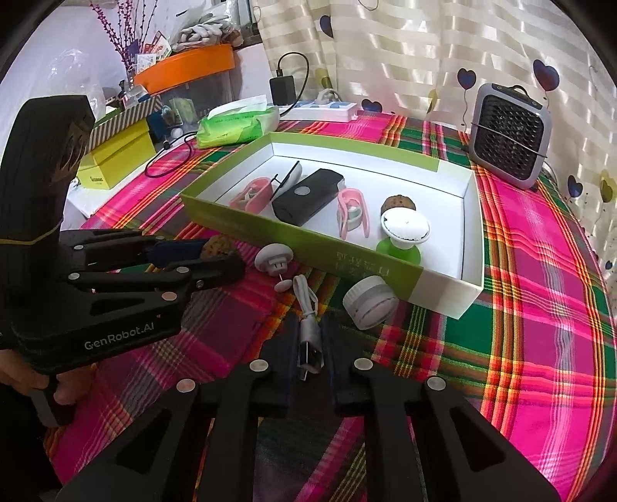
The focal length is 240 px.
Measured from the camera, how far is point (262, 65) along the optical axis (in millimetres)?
456

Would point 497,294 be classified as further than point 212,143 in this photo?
No

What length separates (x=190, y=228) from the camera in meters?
0.21

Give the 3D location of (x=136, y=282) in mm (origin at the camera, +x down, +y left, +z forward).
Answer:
(11, 80, 90)

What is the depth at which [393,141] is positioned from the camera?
1.034 ft

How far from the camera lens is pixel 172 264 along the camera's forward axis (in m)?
0.12

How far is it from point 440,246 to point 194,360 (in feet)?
0.63

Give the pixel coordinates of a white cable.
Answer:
(308, 340)

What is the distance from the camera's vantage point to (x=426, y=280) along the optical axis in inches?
4.62

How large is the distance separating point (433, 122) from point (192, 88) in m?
0.55

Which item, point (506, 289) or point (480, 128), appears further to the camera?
point (480, 128)

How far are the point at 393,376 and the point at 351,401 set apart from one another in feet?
0.06

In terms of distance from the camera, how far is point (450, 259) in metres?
0.16

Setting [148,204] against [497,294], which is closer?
[497,294]

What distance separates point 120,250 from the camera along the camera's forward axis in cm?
12.0

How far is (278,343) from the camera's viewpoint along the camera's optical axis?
9.0 centimetres

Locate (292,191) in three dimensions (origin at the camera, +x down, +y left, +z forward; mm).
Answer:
(-55, 12, 190)

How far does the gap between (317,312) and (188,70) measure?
563mm

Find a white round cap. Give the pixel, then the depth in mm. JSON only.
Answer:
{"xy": [368, 304], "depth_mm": 116}

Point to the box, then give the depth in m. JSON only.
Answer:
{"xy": [308, 247], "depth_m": 0.146}
